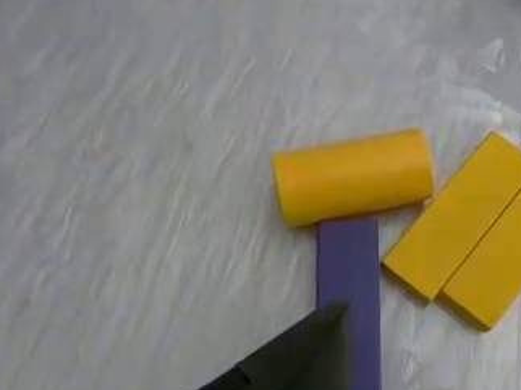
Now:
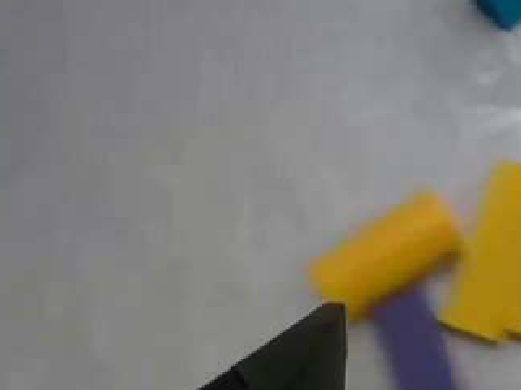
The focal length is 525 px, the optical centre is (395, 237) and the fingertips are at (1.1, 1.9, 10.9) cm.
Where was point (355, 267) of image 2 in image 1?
[321, 178]
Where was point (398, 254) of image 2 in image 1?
[369, 182]
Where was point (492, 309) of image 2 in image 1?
[438, 270]
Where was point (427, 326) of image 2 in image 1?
[370, 263]
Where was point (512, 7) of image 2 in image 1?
out of view
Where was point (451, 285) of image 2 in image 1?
[405, 231]
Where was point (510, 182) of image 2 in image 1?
[495, 157]
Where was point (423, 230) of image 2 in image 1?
[402, 168]
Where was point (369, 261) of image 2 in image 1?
[338, 177]
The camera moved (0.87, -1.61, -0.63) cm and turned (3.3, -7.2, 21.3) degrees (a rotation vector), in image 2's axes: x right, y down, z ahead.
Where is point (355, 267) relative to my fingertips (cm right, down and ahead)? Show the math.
Same point in image 1: (321, 178)
Lens distortion: small
Corrected for the turn = (321, 178) rotated by (-3.3, 7.2, -21.3) degrees = (376, 227)
Shift in y = 227 - 267 = -40 px
Pixels from centre = 227 - 237 = -10 px
Depth = (focal length * move down - pixels from centre * move ahead) / shift = (525 * (-1.61) - (-10) * (-0.63)) / (-40) = (-845.25 - 6.3) / (-40) = -851.55 / (-40) = 21.3 cm
Right of the camera = (x - centre x) * depth / focal length = (355 - 395) * 21.3 / 525 = -1.6 cm
Down from the camera = (y - centre y) * depth / focal length = (267 - 237) * 21.3 / 525 = 1.2 cm
Offset = (right, down, depth) - fingertips = (-1.6, 1.2, 21.3) - (1.1, 1.9, 10.9) = (-2.7, -0.7, 10.4) cm
Between the fingers? no
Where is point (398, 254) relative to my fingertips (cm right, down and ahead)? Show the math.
Same point in image 1: (369, 182)
Lens distortion: small
Corrected for the turn = (369, 182) rotated by (-3.3, 7.2, -21.3) degrees = (421, 213)
Shift in y = 213 - 254 = -41 px
Pixels from centre = 213 - 237 = -24 px
Depth = (focal length * move down - pixels from centre * move ahead) / shift = (525 * (-1.61) - (-24) * (-0.63)) / (-41) = (-845.25 - 15.12) / (-41) = -860.37 / (-41) = 21.0 cm
Right of the camera = (x - centre x) * depth / focal length = (398 - 395) * 21.0 / 525 = 0.1 cm
Down from the camera = (y - centre y) * depth / focal length = (254 - 237) * 21.0 / 525 = 0.7 cm
Offset = (right, down, depth) - fingertips = (0.1, 0.7, 21.0) - (1.1, 1.9, 10.9) = (-1.0, -1.2, 10.1) cm
Between the fingers? no
